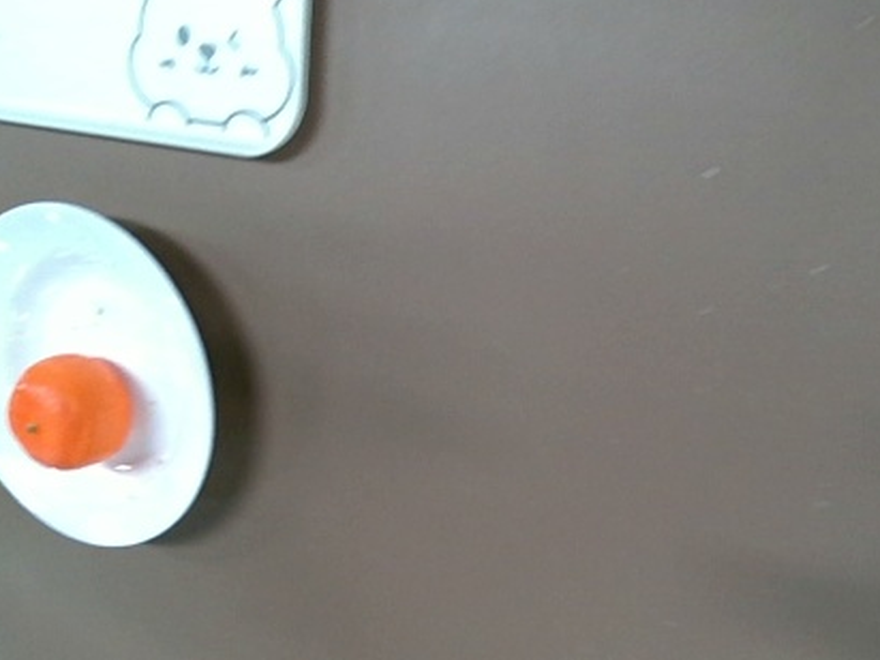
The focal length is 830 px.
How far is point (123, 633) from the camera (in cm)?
62.1
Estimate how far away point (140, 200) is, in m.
0.517
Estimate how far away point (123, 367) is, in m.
0.549
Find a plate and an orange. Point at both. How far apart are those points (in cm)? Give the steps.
Plate: at (52, 277), depth ~ 54.4 cm
Orange: at (71, 406), depth ~ 50.8 cm
Offset in the image plane ~ 9.0 cm
Depth offset = 54.4 - 50.8 = 3.6 cm
Straight-line distance = sqrt(offset in the image plane**2 + depth offset**2) = sqrt(9.0**2 + 3.6**2) = 9.7 cm
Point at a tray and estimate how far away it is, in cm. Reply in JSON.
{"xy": [133, 13], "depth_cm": 48.1}
